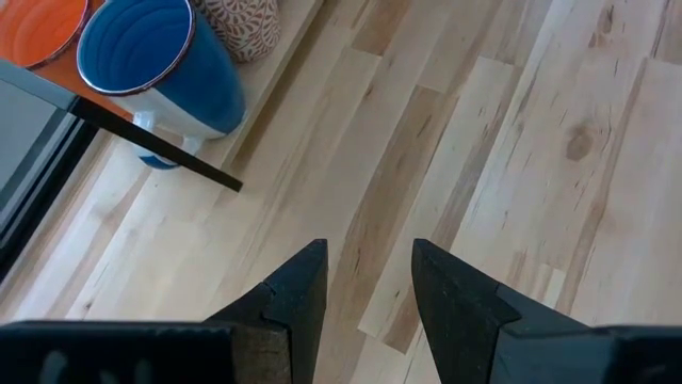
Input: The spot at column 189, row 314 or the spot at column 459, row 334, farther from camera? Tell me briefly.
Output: The spot at column 189, row 314, I'd say.
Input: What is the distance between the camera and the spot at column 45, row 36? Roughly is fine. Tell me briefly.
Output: 26cm, roughly.
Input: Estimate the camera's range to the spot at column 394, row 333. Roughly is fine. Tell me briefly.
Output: Approximately 28cm.
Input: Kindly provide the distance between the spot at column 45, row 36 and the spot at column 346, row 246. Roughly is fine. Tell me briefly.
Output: It comes to 29cm.
